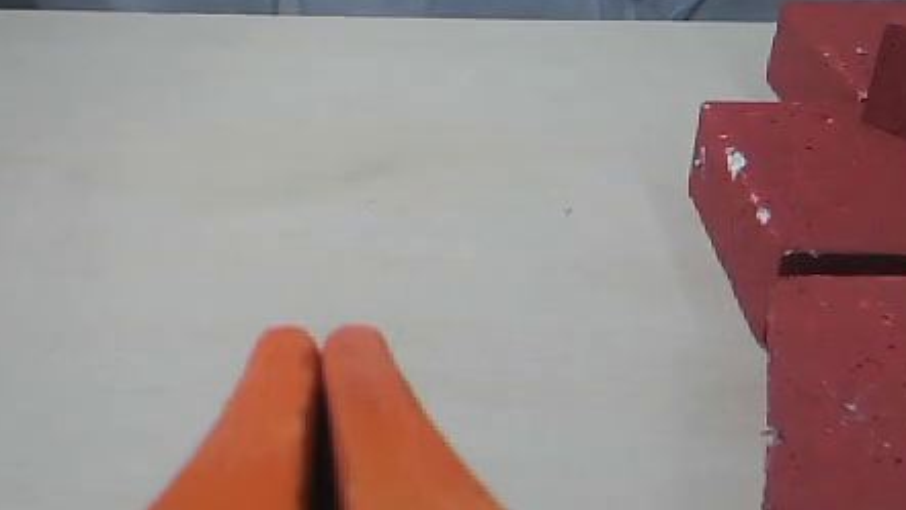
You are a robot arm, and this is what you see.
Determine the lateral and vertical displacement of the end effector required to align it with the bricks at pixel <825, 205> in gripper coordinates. It's 19.7 centimetres right and 9.0 centimetres down.
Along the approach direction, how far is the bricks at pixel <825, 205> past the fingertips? That'd be 25.7 centimetres.
